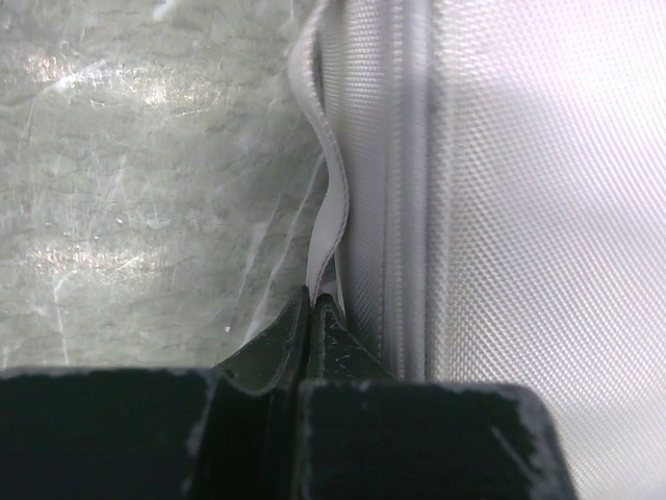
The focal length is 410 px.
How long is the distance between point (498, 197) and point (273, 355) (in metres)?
0.07

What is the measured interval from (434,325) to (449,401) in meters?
0.07

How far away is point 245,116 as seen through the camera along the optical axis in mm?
162

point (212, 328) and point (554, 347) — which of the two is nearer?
point (554, 347)

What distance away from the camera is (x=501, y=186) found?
3.87 inches

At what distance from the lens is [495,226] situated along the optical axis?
0.10 metres

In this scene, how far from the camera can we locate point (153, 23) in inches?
5.76

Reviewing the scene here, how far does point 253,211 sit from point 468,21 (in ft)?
0.36

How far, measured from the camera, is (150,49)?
0.487 feet

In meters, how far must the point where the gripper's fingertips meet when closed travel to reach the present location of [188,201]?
0.07

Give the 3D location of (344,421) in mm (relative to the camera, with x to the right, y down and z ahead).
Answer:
(1, 13, 32)

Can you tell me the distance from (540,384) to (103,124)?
17.1cm

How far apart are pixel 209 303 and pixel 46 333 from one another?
0.07 meters

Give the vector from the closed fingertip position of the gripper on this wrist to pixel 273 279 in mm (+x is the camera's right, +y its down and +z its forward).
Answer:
(-20, -6, 34)

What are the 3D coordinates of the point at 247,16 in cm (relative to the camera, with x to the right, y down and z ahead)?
(-3.2, -9.0, 15.3)

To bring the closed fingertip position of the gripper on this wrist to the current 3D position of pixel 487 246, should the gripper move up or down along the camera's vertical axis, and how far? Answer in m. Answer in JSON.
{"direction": "up", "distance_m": 0.019}

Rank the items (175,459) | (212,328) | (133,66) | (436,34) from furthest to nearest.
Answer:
(212,328) → (133,66) → (436,34) → (175,459)

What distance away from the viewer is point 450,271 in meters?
0.10

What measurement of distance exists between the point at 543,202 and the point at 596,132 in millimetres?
22

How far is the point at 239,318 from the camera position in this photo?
0.606 feet

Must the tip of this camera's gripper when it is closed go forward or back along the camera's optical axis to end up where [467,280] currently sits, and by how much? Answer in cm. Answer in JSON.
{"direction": "back", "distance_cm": 4.7}

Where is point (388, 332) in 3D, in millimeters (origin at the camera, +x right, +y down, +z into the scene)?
(16, 22, 115)

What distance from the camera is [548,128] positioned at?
0.10 meters

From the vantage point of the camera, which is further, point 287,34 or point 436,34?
point 287,34

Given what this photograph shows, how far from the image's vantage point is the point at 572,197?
0.10 m

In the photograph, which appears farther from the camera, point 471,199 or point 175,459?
point 471,199

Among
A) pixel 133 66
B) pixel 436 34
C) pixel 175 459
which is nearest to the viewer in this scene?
pixel 175 459
